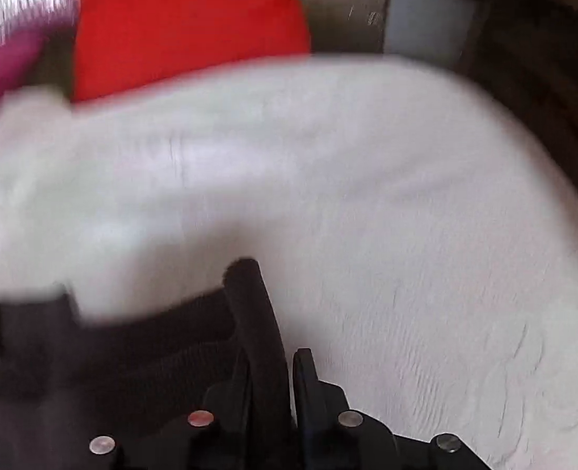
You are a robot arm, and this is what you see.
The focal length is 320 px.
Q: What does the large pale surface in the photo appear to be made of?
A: It appears to be made of fabric.
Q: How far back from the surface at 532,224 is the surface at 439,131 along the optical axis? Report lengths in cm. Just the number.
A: 7
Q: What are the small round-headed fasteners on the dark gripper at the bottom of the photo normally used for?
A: They are normally used for holding parts together.
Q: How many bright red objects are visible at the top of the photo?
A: One.
